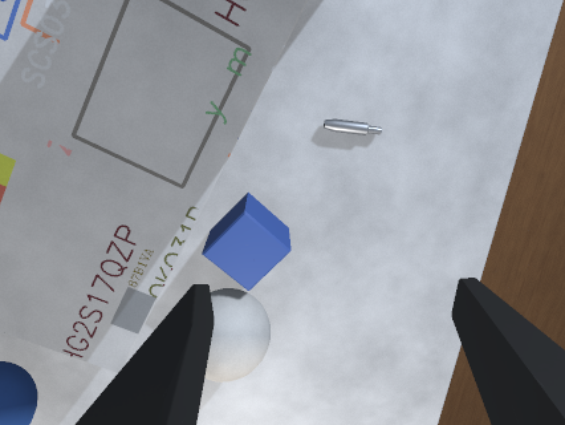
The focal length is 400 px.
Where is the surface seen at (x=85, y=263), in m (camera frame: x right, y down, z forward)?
(-0.098, 0.025, 0.210)

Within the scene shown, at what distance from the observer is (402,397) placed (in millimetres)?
373

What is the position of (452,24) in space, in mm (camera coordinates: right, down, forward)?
(116, -127, 260)

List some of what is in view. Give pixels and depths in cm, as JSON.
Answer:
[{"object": "plug", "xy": [350, 126], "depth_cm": 27.5}, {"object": "ball", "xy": [236, 335], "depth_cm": 27.4}, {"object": "block", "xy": [247, 242], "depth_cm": 26.8}, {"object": "box", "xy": [66, 97], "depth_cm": 18.1}]

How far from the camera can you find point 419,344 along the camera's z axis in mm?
353

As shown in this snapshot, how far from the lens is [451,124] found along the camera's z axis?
0.934ft

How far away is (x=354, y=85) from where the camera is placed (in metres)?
0.274

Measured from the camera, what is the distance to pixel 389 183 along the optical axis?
11.80 inches

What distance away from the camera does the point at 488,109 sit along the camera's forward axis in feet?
0.923

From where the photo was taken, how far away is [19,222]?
0.202m

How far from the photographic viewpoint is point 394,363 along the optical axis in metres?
0.359
